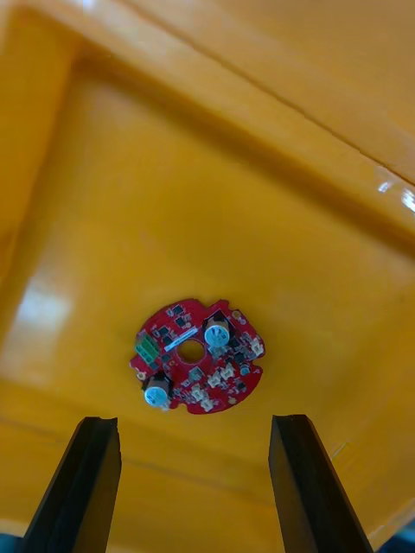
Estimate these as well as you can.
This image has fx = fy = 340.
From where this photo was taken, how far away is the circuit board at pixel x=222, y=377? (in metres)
approx. 0.24 m

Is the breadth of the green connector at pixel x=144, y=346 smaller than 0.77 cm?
no

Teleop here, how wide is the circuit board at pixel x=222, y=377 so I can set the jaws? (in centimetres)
approx. 8 cm

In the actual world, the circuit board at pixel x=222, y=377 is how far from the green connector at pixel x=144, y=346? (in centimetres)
approx. 6 cm

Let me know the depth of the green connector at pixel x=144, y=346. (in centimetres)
approx. 23 cm

